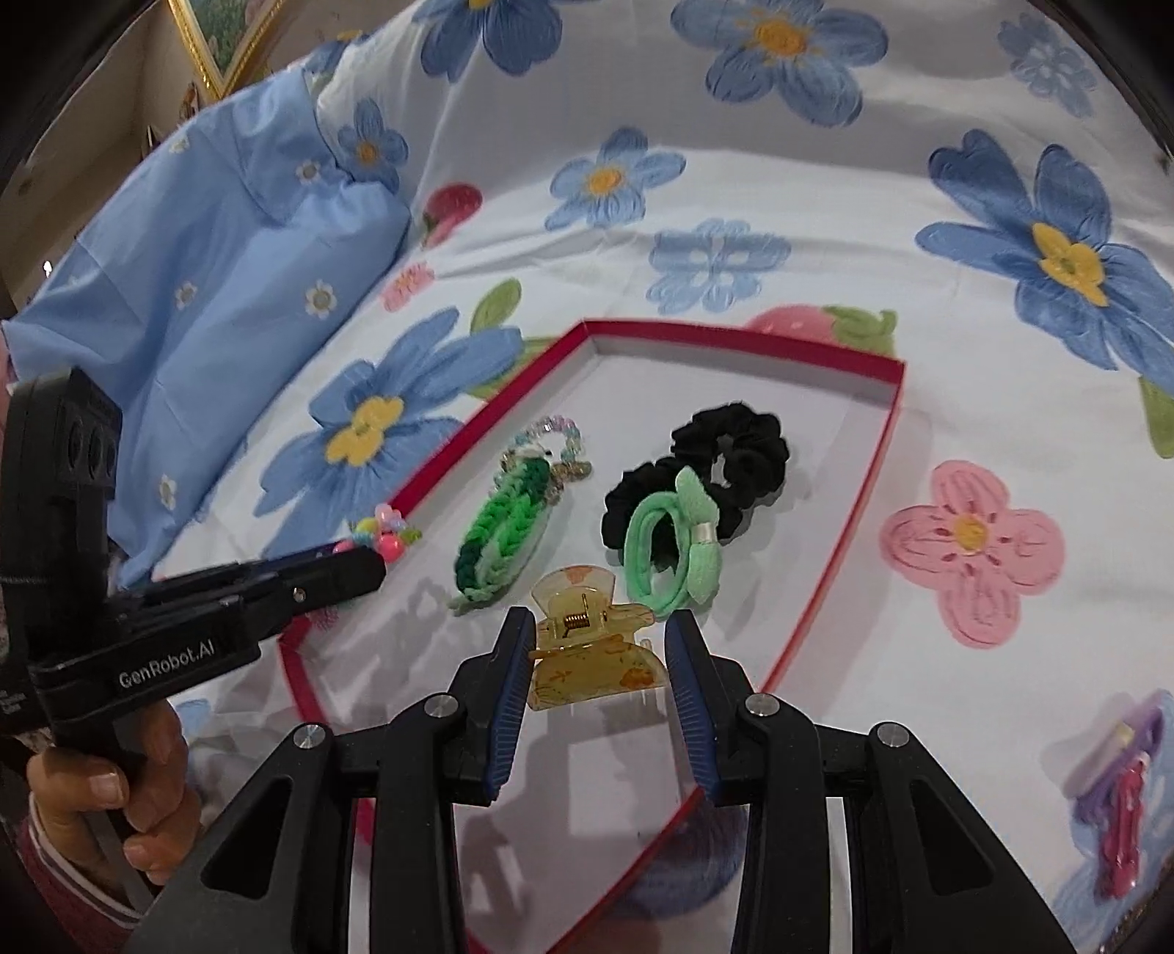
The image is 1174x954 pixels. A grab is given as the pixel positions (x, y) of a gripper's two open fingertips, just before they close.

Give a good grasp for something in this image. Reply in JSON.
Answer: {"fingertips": [[824, 484], [910, 518]]}

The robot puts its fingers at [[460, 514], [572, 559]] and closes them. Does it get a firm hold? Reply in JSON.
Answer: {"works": true}

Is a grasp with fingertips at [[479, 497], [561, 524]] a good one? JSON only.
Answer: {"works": true}

